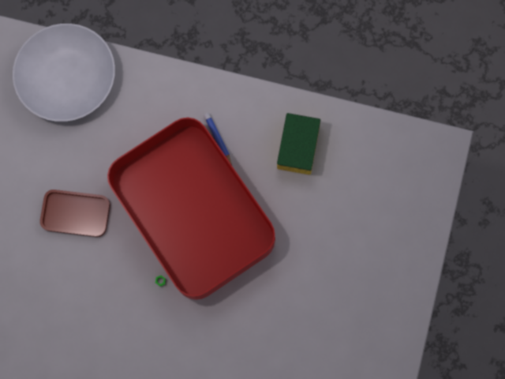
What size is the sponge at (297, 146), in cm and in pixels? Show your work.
True size ≈ 9.5 cm
Opposite edges: (293, 171), (303, 115)
Size in the image = √((303 - 293)² + (171 - 115)²) = 57 px
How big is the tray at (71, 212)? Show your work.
True size ≈ 11.5 cm
Opposite edges: (41, 209), (108, 217)
Size in the image = √((108 - 41)² + (217 - 209)²) = 67 px
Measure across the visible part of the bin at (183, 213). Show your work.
True size ≈ 18.9 cm
Opposite edges: (144, 239), (239, 176)
Size in the image = √((239 - 144)² + (239 - 176)²) = 114 px
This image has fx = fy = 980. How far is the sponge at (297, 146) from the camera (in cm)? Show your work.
Distance from the camera = focal length · true size / size in the image = 980 · 9.5 / 57 = 163.3 cm
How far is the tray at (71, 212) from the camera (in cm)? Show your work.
Distance from the camera = focal length · true size / size in the image = 980 · 11.5 / 67 = 168.2 cm
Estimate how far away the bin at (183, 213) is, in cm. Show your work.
Distance from the camera = focal length · true size / size in the image = 980 · 18.9 / 114 = 162.5 cm
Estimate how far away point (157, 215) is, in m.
1.636
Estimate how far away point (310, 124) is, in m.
1.627
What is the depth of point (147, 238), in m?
1.628
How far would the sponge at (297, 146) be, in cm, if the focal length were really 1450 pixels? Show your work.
Distance from the camera = focal length · true size / size in the image = 1450 · 9.5 / 57 = 241.7 cm
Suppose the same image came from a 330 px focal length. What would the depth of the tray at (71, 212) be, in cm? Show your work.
Distance from the camera = focal length · true size / size in the image = 330 · 11.5 / 67 = 56.6 cm
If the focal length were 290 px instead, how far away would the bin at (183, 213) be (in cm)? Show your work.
Distance from the camera = focal length · true size / size in the image = 290 · 18.9 / 114 = 48.1 cm
